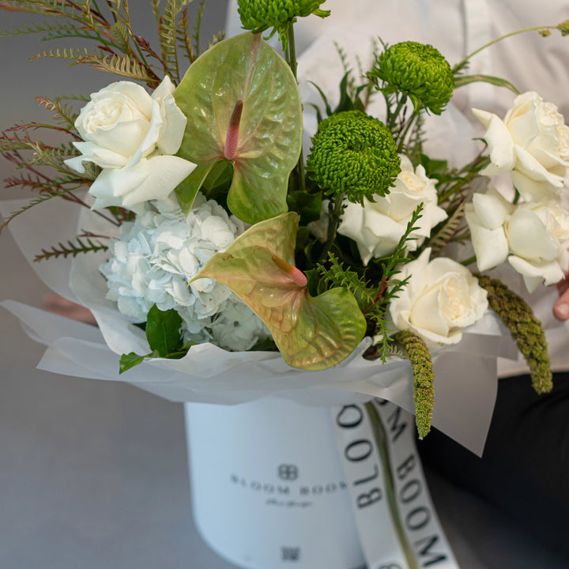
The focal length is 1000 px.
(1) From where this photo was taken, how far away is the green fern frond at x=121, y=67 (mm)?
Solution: 725 millimeters.
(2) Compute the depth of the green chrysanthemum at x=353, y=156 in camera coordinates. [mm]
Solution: 695 millimeters.
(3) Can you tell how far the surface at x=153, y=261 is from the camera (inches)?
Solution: 29.6 inches.
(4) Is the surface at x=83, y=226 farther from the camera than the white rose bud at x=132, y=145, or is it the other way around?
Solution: The surface at x=83, y=226.
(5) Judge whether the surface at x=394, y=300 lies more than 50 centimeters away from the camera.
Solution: Yes.
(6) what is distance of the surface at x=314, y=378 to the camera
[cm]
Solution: 83.2 centimeters.
